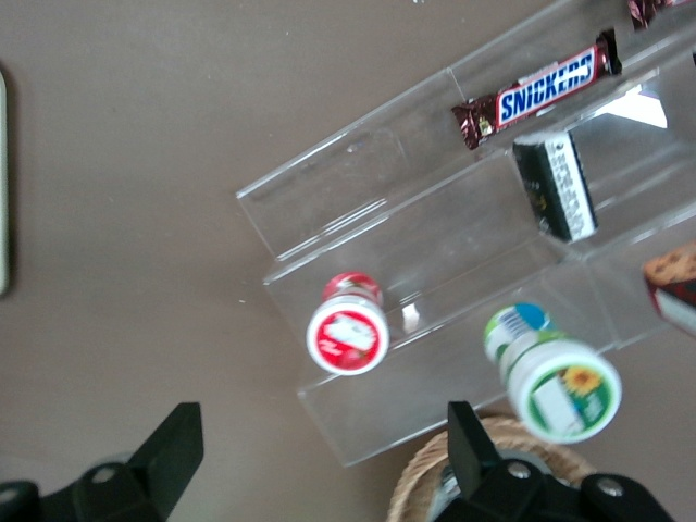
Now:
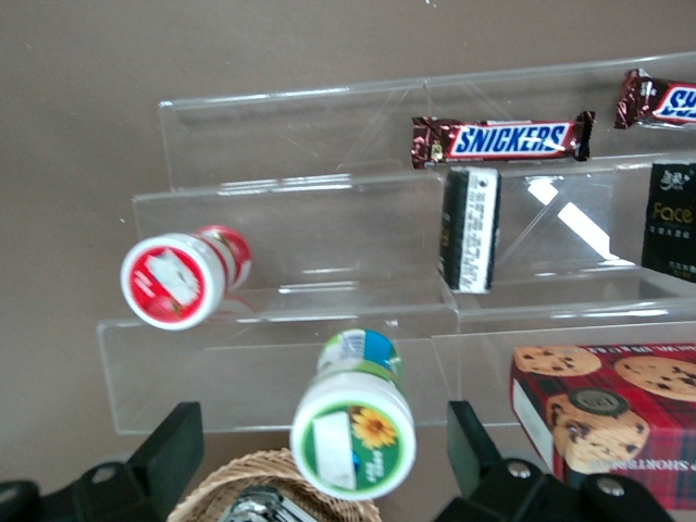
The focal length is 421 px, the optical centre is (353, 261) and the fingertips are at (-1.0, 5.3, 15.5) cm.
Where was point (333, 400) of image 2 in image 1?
[541, 373]
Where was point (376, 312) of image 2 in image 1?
[511, 287]
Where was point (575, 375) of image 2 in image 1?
out of view
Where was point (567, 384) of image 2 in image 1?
out of view
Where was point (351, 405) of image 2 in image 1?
[557, 370]
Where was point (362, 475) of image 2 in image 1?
[585, 418]
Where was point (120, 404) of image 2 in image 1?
[339, 444]
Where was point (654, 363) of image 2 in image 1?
out of view
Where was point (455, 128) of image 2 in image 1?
[494, 102]
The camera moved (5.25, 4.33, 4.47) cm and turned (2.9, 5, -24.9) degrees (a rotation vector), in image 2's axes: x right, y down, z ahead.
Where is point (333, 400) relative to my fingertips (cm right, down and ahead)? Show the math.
Match in image 1: (541, 373)
Lens distortion: small
Without the rotation = (541, 373) rotated by (-2.9, -5, 24.9) degrees = (435, 453)
Parallax in x = 435 - 333 = 102 px
Pixels from centre = 435 - 353 = 82 px
Depth = (focal length * move right - pixels from centre * move ahead) / parallax = (421 * 5.25 - 82 * 4.47) / 102 = (2210.25 - 366.54) / 102 = 1843.71 / 102 = 18.1 cm
Right of the camera = (x - centre x) * depth / focal length = (333 - 353) * 18.1 / 421 = -0.9 cm
Down from the camera = (y - centre y) * depth / focal length = (400 - 261) * 18.1 / 421 = 6.0 cm
From the fingertips = (right, down, depth) - fingertips = (-0.9, 6.0, 18.1) - (-1.0, 5.3, 15.5) = (0.1, 0.7, 2.6) cm
Between the fingers? no
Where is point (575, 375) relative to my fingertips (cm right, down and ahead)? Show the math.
Match in image 1: out of view, so can't triangulate
Estimated depth: about 21.7 cm
Right of the camera: about 11.6 cm
Down from the camera: about 6.0 cm
From the fingertips = (right, down, depth) - fingertips = (11.6, 6.0, 21.7) - (-1.0, 5.3, 15.5) = (12.6, 0.7, 6.2) cm
Between the fingers? no
